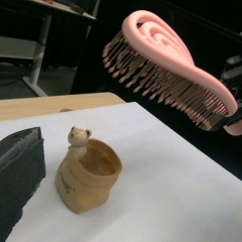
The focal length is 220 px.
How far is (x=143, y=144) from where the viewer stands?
519 mm

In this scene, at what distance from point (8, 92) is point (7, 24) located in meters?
0.474

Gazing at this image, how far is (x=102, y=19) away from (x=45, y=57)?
2.915ft

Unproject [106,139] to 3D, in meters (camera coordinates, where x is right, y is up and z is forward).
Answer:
(-0.031, -0.041, 0.477)

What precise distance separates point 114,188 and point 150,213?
0.237ft

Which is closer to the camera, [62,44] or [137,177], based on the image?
[137,177]

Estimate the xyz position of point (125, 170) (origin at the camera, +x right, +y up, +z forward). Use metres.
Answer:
(0.009, -0.095, 0.418)

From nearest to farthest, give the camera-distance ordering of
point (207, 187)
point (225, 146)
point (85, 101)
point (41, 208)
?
point (41, 208)
point (207, 187)
point (85, 101)
point (225, 146)

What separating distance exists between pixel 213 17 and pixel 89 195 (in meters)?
1.279

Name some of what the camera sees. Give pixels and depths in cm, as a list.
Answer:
- pot (88, 173): 26.9 cm

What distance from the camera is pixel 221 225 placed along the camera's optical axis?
39.3 cm

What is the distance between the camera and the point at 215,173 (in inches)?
20.84

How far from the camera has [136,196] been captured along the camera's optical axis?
14.66 inches

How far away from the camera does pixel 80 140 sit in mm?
285

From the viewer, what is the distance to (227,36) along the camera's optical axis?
1174mm

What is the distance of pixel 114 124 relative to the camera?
544 millimetres

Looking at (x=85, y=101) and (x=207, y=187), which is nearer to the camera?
(x=207, y=187)

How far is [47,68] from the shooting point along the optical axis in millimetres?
2286
